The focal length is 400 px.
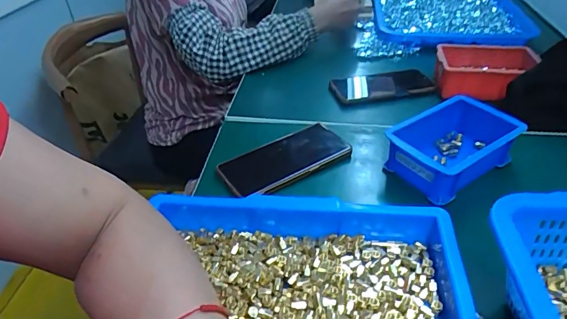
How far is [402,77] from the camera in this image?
710mm

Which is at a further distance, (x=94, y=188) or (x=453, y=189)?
(x=453, y=189)

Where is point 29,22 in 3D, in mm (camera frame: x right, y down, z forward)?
(-870, -468, 1388)

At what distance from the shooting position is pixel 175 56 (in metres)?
0.925

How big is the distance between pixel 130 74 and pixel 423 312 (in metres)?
1.399

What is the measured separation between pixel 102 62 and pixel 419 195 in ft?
4.343

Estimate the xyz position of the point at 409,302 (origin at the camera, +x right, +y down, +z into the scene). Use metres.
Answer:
(0.107, 0.121, 0.344)

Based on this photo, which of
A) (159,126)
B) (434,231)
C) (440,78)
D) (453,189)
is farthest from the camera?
(159,126)

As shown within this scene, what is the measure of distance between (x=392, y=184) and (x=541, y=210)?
189 millimetres

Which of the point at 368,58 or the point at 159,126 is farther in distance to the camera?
the point at 159,126

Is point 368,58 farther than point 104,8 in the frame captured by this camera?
No

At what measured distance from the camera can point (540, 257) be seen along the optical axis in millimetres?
338

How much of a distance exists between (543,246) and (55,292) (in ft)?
1.412

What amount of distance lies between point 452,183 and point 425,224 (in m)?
0.075

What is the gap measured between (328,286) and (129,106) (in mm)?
1378

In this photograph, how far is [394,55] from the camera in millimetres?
787

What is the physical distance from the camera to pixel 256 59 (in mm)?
731

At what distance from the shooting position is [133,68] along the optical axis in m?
1.460

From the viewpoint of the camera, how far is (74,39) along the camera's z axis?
1.394 m

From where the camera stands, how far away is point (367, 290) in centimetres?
34.9

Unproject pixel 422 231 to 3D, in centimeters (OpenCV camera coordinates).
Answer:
(13.4, 6.9, 38.9)

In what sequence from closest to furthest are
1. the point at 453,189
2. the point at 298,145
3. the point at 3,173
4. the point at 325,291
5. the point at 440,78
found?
the point at 3,173 < the point at 325,291 < the point at 453,189 < the point at 298,145 < the point at 440,78

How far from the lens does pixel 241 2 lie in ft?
3.371
